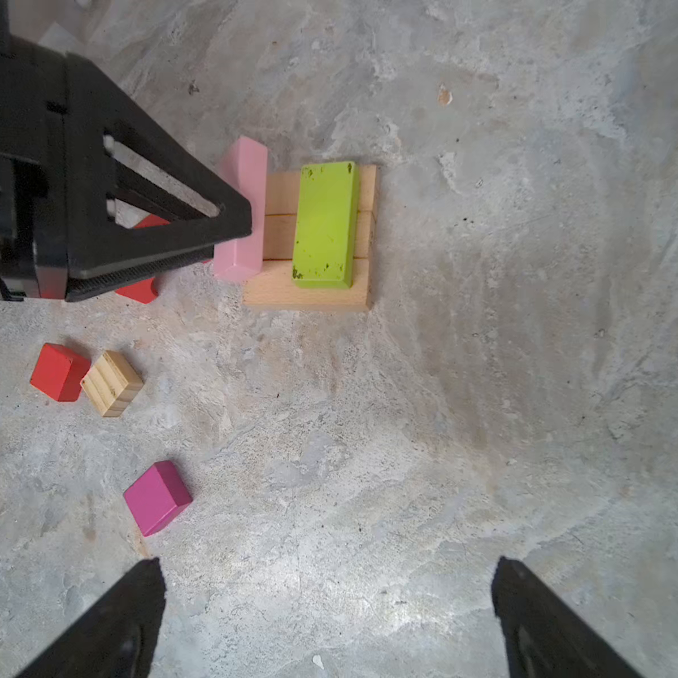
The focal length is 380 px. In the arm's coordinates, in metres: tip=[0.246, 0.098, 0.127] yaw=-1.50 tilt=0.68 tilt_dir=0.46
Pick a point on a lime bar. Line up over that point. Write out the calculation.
Lime bar: at (326, 226)
Spot straight below the gripper: (387, 499)
Gap right in the picture ≈ -0.024 m
Gap up in the picture ≈ 0.133 m
Picture right, in the arm's axes = (cos(yaw), sin(yaw)) = (cos(-1.50), sin(-1.50)) = (0.071, -0.997)
Picture up, in the arm's axes = (-sin(yaw), cos(yaw)) = (0.997, 0.071)
Move = gap right × picture right + gap up × picture up = -0.024 × (0.071, -0.997) + 0.133 × (0.997, 0.071) = (0.131, 0.033) m
Goal = tip + move = (0.246, 0.098) + (0.131, 0.033) = (0.377, 0.131) m
Length of the move = √(0.131² + 0.033²) = 0.135 m
Lined up already (within 0.02 m)? 0.135 ≥ 0.02, so no
